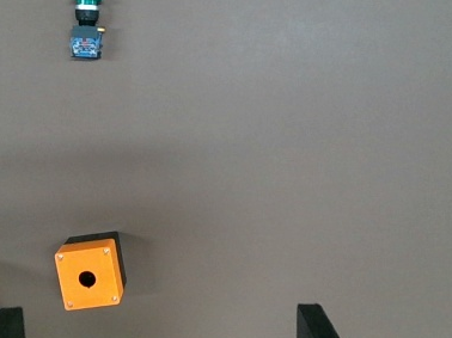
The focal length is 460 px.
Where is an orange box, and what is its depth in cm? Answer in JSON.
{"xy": [89, 262], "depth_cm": 58.3}
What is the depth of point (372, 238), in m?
0.636
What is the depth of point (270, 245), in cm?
64.0
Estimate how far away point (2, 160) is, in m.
0.629
